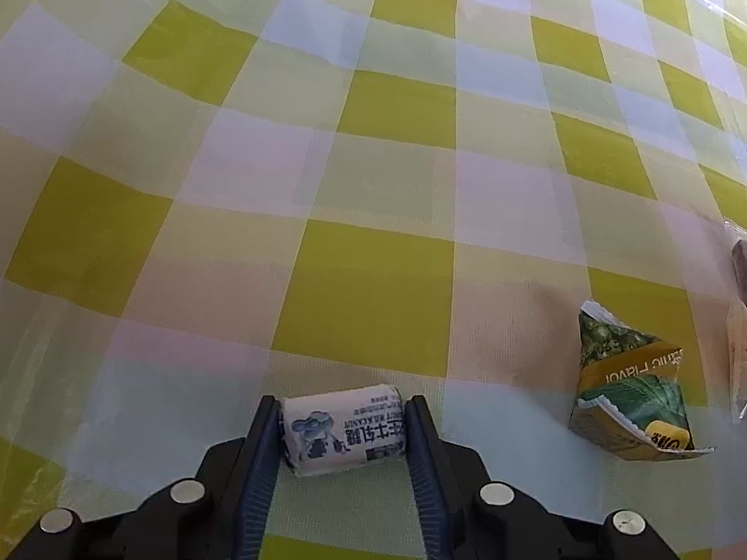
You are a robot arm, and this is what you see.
What size is the small white candy along its longest edge in mm? Format: JSON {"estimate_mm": 31}
Measure the width of the small white candy from the image. (in mm) Format: JSON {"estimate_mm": 21}
How distant is the small white candy at (332, 432) from the green checked cloth at (181, 124) in mm? Format: JSON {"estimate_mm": 151}
Of the green checked cloth and the small white candy, which one is farther from the camera? Format: JSON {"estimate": "green checked cloth"}
